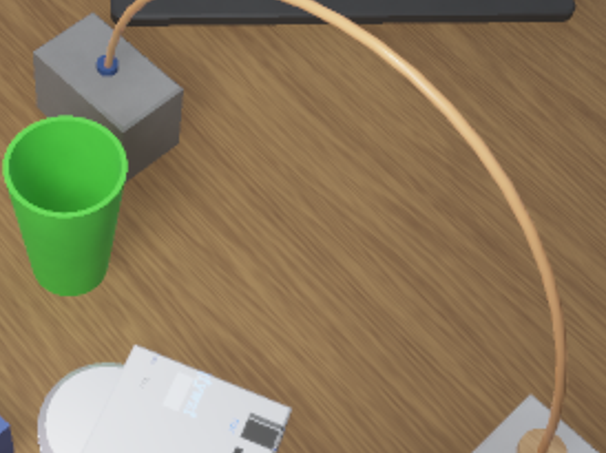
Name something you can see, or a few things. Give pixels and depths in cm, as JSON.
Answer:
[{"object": "cup", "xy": [67, 182], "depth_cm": 69.8}]

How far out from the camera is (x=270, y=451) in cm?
35.9

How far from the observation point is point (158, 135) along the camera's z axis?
75.4cm

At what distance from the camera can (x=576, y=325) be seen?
75.6 centimetres

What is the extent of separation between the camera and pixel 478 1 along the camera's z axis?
87.7 cm

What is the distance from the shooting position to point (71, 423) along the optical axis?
0.543 m
